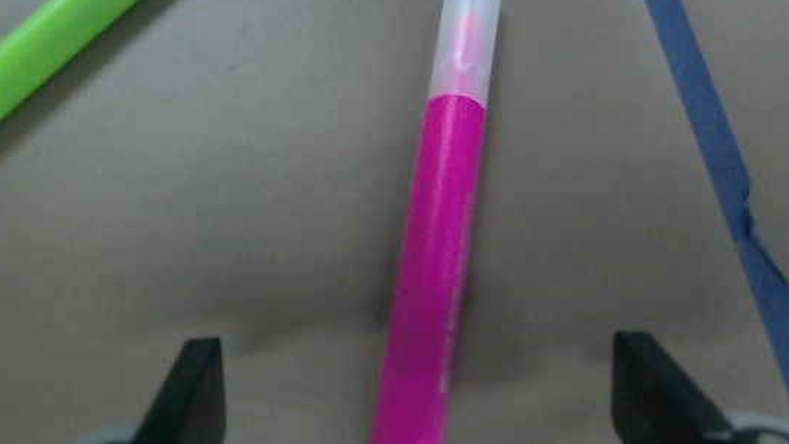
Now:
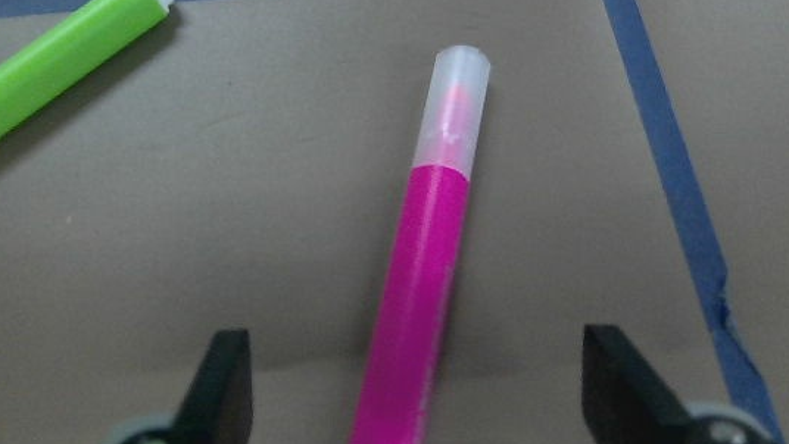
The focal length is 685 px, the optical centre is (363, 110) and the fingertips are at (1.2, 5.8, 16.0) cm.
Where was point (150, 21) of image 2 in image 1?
out of view
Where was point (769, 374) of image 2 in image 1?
out of view
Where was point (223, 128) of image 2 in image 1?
[239, 74]
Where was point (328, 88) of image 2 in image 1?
[341, 27]
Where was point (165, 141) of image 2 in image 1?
[185, 91]
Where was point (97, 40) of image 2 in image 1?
out of view
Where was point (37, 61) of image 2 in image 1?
[52, 21]
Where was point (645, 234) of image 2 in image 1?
[666, 152]
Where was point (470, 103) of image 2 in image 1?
[482, 31]
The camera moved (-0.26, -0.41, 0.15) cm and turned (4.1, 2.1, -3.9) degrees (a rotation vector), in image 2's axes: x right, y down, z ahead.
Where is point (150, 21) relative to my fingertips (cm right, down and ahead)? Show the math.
Same point in image 1: out of view, so can't triangulate
Estimated depth ≈ 19.3 cm
Right of the camera = (x − centre x) × depth ÷ focal length = (150 − 363) × 19.3 ÷ 685 = -6.0 cm
Down from the camera = (y − centre y) × depth ÷ focal length = (21 − 110) × 19.3 ÷ 685 = -2.5 cm
Offset = (right, down, depth) − fingertips = (-6.0, -2.5, 19.3) − (1.2, 5.8, 16.0) = (-7.2, -8.3, 3.3) cm
Would closing now pinch that exact spot? no
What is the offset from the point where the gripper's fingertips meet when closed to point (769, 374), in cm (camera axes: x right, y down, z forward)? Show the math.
Same point in image 1: out of view, so can't triangulate
Estimated depth ≈ 16.5 cm
Right of the camera = (x − centre x) × depth ÷ focal length = (769 − 363) × 16.5 ÷ 685 = 9.8 cm
Down from the camera = (y − centre y) × depth ÷ focal length = (374 − 110) × 16.5 ÷ 685 = 6.4 cm
Offset = (right, down, depth) − fingertips = (9.8, 6.4, 16.5) − (1.2, 5.8, 16.0) = (8.6, 0.6, 0.5) cm
Would closing now pinch that exact spot? no
